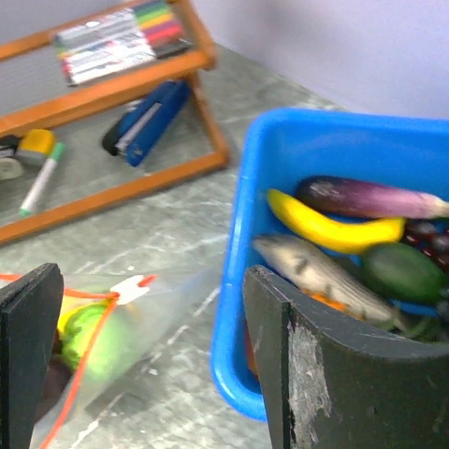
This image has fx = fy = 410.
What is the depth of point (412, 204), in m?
0.43
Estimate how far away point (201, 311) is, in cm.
47.5
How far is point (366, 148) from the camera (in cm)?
44.1
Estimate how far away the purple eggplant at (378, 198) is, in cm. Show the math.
Actual size ≈ 3.6 cm
Edge pixels: (376, 217), (381, 185)
Apparent size = √((381 - 376)² + (217 - 185)²) = 32 px
Depth = focal length · actual size / apparent size = 410 · 3.6 / 32 = 46.1 cm
